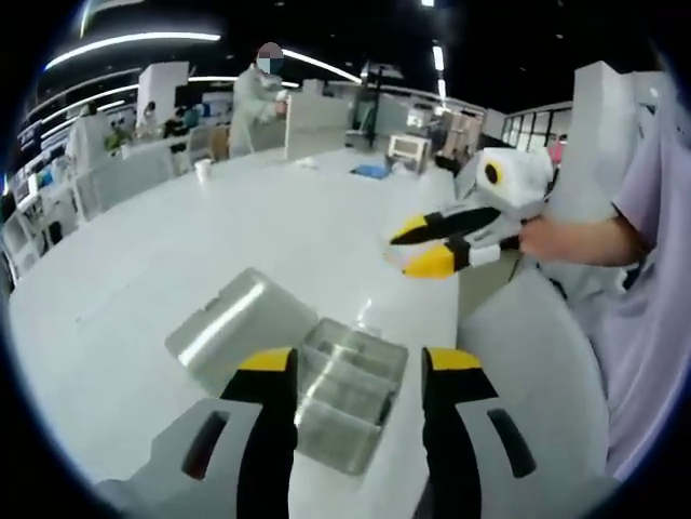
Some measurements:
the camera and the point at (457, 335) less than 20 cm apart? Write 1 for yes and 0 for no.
0
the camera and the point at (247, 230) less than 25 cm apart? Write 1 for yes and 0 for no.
0
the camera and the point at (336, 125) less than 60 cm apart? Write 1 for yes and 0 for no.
0
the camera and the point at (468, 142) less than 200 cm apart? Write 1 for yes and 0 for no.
0
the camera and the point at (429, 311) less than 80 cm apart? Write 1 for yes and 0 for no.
1
